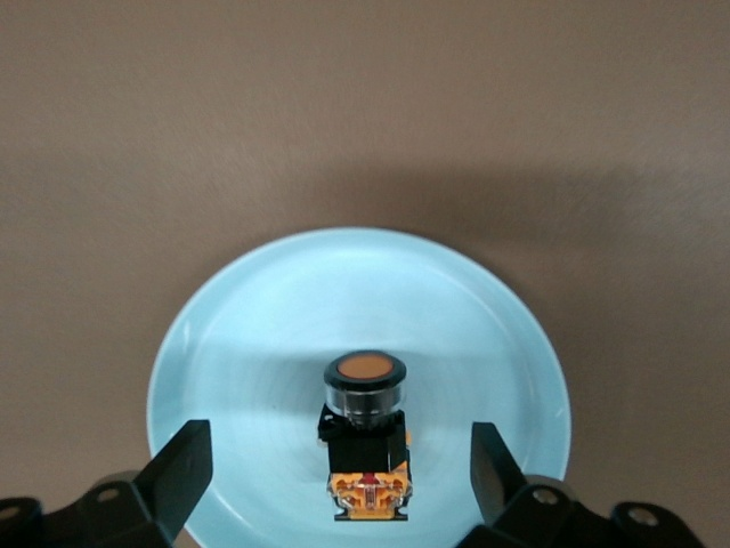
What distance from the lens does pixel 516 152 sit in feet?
0.60

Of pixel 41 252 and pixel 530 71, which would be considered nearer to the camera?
pixel 530 71

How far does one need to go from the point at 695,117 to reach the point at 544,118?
6.1cm

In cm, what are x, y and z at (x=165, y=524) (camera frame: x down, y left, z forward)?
(6.6, 5.4, 11.8)

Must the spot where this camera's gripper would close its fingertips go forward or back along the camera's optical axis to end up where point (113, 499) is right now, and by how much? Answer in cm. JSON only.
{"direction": "back", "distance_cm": 6.2}

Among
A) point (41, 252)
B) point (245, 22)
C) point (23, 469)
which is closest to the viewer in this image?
point (245, 22)

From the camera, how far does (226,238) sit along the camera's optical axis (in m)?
0.19

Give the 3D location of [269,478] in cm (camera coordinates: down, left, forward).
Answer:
(9.5, 4.7, 20.9)

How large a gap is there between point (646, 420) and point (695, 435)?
0.03 m

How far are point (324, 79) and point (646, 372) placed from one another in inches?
7.56

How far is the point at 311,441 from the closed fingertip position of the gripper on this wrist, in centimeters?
4.5

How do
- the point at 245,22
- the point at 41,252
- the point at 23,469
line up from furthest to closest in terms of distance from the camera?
the point at 23,469 > the point at 41,252 > the point at 245,22

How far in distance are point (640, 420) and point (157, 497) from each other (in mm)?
204

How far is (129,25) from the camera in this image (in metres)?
0.18

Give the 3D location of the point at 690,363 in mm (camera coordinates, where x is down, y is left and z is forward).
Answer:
(38, -146, 199)

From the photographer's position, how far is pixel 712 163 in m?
0.18

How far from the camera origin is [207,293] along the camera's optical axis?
0.18 metres

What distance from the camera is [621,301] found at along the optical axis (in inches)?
7.65

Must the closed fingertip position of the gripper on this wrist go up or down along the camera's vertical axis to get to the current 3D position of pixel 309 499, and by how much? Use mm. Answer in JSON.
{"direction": "down", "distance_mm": 44}

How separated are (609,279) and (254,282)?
0.503 ft

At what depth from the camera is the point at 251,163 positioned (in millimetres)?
187

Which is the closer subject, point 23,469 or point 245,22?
point 245,22

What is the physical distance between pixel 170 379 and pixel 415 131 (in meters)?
0.15

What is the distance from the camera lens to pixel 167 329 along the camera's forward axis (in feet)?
0.67

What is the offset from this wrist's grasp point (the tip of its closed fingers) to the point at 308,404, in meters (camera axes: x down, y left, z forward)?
(-0.005, 0.017, 0.037)

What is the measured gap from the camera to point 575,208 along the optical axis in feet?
0.61
